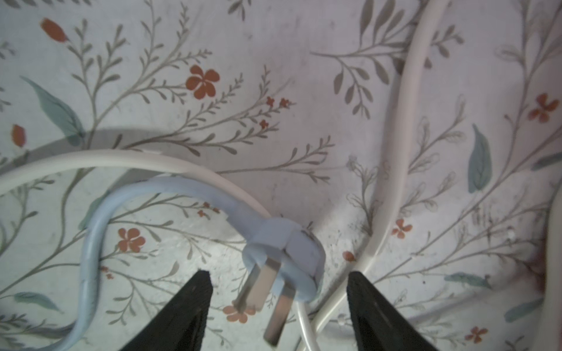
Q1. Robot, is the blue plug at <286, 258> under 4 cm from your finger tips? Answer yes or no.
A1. yes

